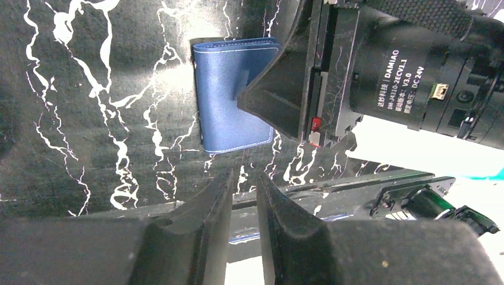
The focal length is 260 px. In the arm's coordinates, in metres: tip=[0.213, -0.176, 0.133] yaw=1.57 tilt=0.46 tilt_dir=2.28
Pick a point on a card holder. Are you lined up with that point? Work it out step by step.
Card holder: pixel (230, 62)
Where the gripper would land: (203, 103)
Offset right in the picture ≈ 0.025 m
Offset up in the picture ≈ 0.035 m
Picture right, in the arm's axes = (cos(yaw), sin(yaw)) = (cos(1.57), sin(1.57)) = (0.001, 1.000)
Picture up, in the arm's axes = (-sin(yaw), cos(yaw)) = (-1.000, 0.001)
Move = offset right * picture right + offset up * picture up = 0.025 * (0.001, 1.000) + 0.035 * (-1.000, 0.001) = (-0.035, 0.025) m
New position = tip + move = (0.213, -0.176) + (-0.035, 0.025) = (0.178, -0.151) m
Distance to move = sqrt((-0.035)^2 + 0.025^2) = 0.043 m
Lined up (within 0.02 m)? 0.043 >= 0.02, so no
